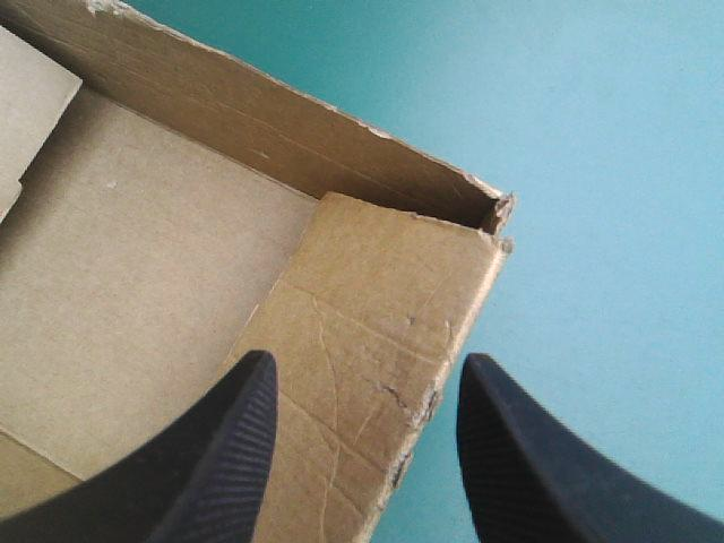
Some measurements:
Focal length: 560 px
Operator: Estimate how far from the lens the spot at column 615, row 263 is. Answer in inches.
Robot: 11.1 in from the camera.
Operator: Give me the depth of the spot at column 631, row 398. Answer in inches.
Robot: About 10.7 in from the camera.
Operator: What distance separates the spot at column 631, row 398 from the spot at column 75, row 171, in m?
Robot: The distance is about 0.303 m.
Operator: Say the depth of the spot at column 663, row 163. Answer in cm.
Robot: It's 29.1 cm away.
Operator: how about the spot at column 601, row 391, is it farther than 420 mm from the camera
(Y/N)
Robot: N
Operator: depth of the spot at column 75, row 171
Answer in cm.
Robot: The camera is 29.6 cm from the spot at column 75, row 171.
